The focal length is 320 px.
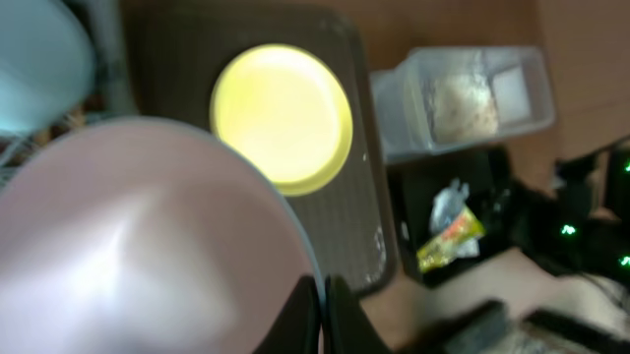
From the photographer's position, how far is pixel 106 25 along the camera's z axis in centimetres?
24.7

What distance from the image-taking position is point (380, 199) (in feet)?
1.559

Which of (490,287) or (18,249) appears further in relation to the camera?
(490,287)

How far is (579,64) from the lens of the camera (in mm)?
699

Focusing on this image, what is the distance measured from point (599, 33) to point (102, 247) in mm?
923

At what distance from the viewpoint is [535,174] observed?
0.673m

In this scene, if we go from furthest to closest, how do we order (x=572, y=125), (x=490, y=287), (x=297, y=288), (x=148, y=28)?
(x=572, y=125) > (x=490, y=287) > (x=148, y=28) > (x=297, y=288)

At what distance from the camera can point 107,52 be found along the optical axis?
0.251m

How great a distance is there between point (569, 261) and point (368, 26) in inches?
15.97

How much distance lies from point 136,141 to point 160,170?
1.5cm

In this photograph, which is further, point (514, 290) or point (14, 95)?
point (514, 290)

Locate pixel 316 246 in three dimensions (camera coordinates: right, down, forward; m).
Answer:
(-0.001, 0.091, 0.424)

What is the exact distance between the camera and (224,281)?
5.19 inches

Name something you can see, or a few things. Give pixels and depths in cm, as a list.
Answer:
- white bowl (138,245): 13.4 cm
- light blue bowl (40,59): 22.1 cm

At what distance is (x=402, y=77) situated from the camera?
42.8cm

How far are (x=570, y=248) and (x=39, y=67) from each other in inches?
19.03

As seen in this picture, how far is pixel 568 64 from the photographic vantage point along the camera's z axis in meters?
0.715

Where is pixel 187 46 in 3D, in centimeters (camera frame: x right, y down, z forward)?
(-14.9, -15.1, 36.6)
